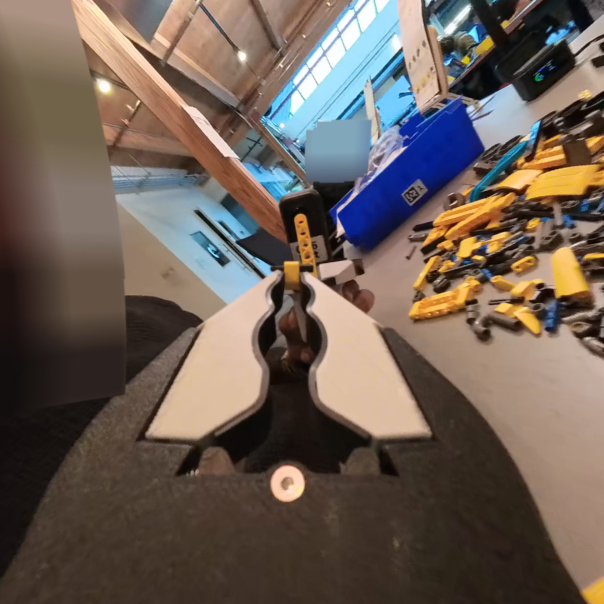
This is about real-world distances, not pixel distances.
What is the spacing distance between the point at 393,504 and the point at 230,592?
28mm

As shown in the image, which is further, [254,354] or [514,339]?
[514,339]

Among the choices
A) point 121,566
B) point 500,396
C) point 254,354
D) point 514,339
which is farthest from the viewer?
point 514,339

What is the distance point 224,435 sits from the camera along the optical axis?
0.210 ft

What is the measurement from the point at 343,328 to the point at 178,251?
4.606m

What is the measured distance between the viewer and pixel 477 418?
69mm

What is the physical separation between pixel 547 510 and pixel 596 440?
3.7cm

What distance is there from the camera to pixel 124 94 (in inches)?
138.38

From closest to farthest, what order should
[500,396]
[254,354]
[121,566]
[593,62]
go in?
[121,566] < [254,354] < [500,396] < [593,62]

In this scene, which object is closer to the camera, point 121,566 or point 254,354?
point 121,566

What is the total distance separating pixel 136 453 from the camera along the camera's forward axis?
0.060m

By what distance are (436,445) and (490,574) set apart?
2.2 cm

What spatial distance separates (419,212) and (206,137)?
180.7cm

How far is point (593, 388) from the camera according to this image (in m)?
0.139

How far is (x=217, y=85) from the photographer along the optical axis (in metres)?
4.614

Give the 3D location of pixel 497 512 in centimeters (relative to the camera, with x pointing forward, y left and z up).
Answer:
(5.3, -3.5, -3.8)

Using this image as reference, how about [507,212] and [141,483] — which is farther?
[507,212]

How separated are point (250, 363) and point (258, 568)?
46 mm

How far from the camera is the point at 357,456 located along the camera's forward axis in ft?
0.197

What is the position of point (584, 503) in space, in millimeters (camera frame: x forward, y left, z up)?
(113, -108, -77)

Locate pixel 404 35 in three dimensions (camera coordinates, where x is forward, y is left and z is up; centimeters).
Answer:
(127.2, -44.1, 116.7)

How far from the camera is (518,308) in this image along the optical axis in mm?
204

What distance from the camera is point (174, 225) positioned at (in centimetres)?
455.6
